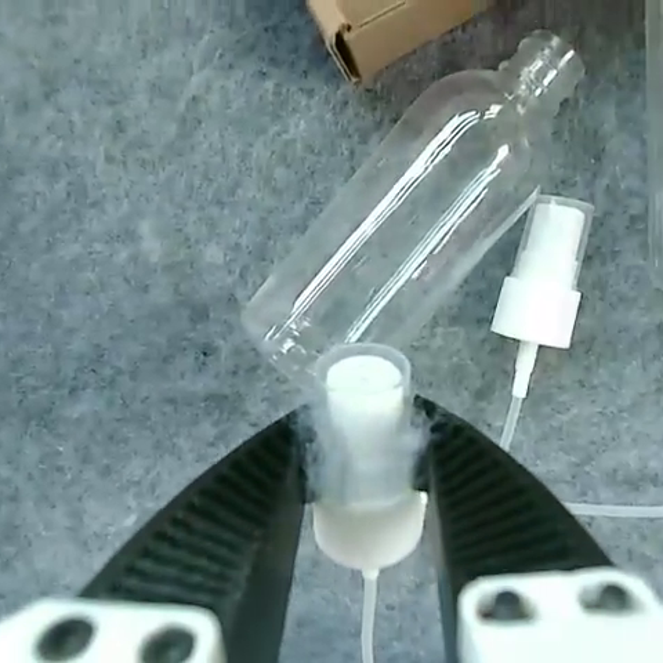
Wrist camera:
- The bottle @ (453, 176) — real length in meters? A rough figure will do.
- Approximately 0.13 metres
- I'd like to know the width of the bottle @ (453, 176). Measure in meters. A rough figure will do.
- Approximately 0.05 metres
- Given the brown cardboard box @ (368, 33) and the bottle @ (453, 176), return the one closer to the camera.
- The brown cardboard box
